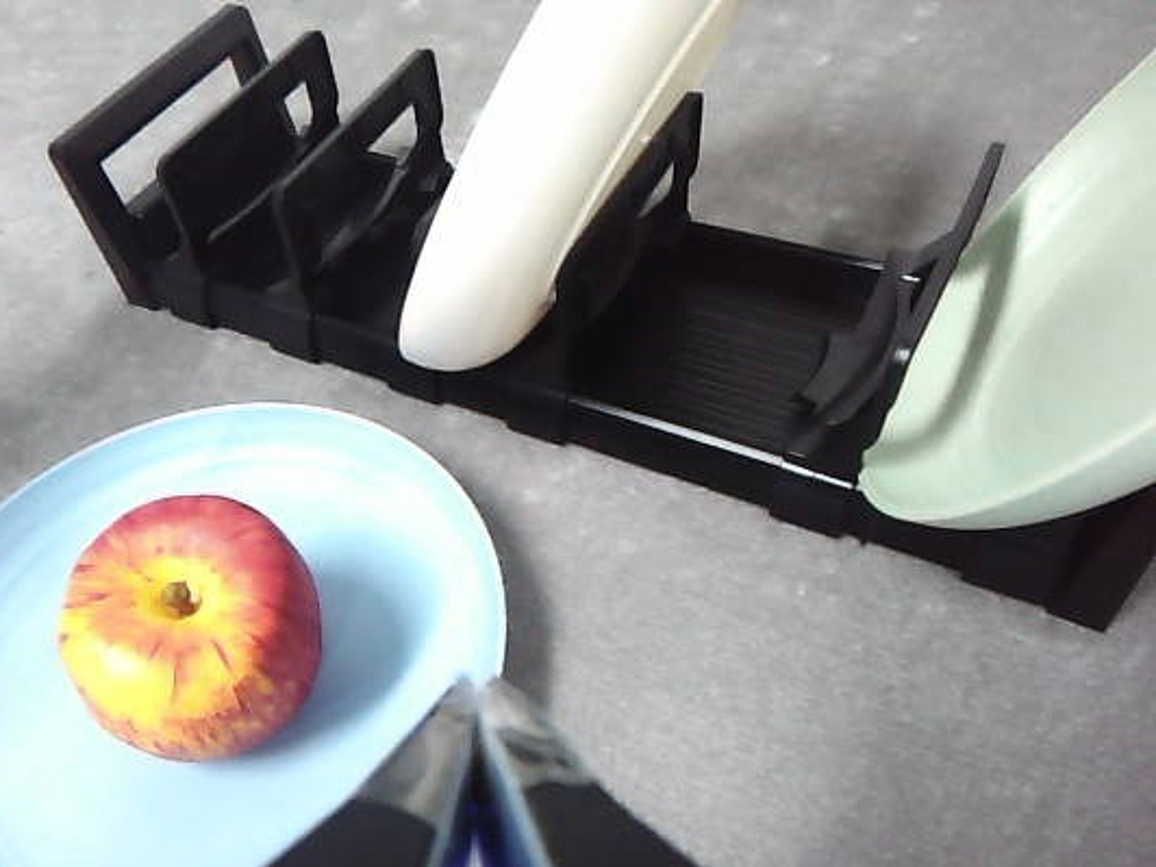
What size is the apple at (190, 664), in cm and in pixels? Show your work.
Real size ~ 7.1 cm
Edge pixels: (190, 496), (190, 759)
Apparent size = 759 - 496 = 263 px
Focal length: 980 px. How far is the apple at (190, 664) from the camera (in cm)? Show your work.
Depth = focal length * real size / apparent size = 980 * 7.1 / 263 = 26.5 cm
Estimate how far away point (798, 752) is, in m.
0.277
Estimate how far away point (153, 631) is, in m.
0.250
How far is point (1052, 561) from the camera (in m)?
0.279
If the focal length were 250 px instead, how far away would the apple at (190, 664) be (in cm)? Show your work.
Depth = focal length * real size / apparent size = 250 * 7.1 / 263 = 6.7 cm
